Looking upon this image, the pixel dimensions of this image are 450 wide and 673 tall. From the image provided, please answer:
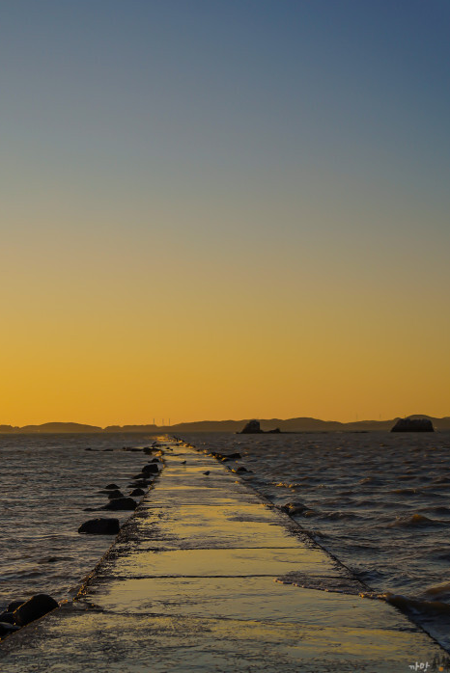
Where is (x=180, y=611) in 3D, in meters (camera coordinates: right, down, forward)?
(-0.30, 1.86, 4.87)

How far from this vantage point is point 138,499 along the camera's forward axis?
16274 millimetres

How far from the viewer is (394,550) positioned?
960 centimetres

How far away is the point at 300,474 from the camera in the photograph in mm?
24671

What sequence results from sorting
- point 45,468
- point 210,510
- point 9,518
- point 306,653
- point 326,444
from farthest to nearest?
point 326,444, point 45,468, point 9,518, point 210,510, point 306,653

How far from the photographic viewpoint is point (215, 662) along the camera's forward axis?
369 centimetres

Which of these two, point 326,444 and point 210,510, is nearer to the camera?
point 210,510

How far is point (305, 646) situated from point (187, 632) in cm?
73

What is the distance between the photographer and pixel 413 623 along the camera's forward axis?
477 centimetres

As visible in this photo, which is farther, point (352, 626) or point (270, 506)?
point (270, 506)

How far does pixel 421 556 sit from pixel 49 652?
20.7 ft

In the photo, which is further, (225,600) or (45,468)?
(45,468)

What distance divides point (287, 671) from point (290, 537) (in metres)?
4.87

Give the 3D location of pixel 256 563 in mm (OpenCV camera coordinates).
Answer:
(291, 2115, 6734)

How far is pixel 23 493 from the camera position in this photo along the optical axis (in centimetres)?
2066

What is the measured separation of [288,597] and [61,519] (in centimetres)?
966

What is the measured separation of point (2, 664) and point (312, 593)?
2.58m

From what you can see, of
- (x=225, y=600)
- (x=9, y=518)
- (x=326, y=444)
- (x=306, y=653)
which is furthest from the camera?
(x=326, y=444)

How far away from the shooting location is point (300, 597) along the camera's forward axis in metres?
5.35

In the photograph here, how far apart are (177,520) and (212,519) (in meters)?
0.50

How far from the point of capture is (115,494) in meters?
17.0

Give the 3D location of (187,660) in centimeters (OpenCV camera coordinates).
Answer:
(-19, 167, 372)

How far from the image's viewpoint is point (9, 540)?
1152 cm
